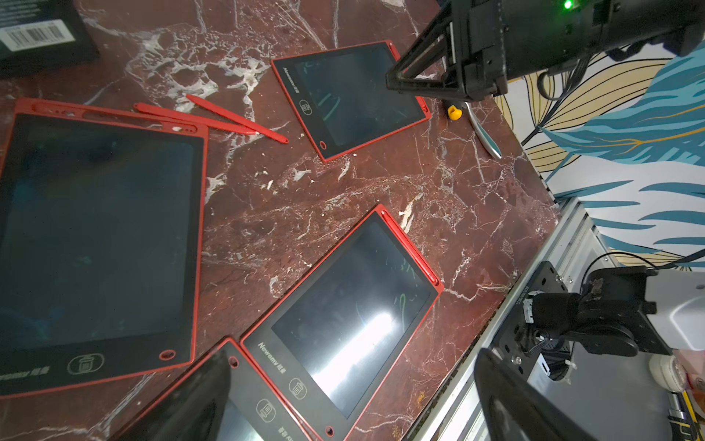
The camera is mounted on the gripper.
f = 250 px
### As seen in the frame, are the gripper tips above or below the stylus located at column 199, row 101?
Below.

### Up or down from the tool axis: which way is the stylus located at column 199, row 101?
Up.

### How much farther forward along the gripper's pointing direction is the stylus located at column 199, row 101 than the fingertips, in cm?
23.7 centimeters.

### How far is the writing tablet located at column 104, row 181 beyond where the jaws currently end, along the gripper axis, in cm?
15.1 centimeters.

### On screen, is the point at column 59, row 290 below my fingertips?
Nope.

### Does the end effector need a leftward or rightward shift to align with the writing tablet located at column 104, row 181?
Left.

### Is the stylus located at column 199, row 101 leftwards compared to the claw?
Yep.

